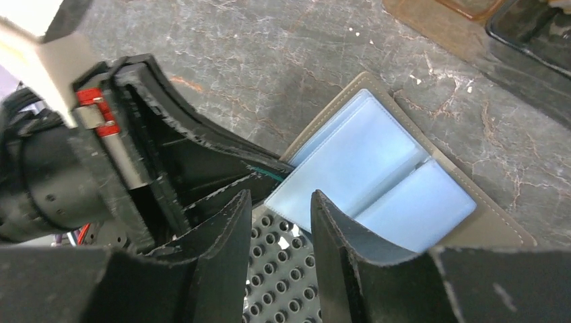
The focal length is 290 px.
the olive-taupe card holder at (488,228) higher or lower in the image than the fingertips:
Lower
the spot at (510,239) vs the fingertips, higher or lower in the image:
Lower
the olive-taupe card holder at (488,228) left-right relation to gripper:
Right
